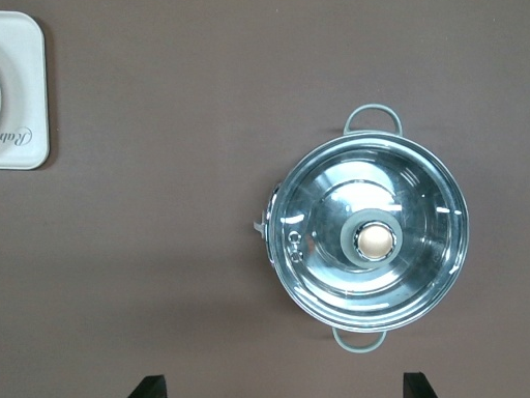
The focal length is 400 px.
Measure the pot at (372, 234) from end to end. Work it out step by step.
Actual span ≈ 23.9 cm
Edge pixels: (295, 301), (441, 163)
Apparent span = √((441 - 295)² + (301 - 163)²) = 201 px
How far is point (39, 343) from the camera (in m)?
0.629
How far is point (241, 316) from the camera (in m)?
0.626
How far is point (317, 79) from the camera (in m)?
0.585
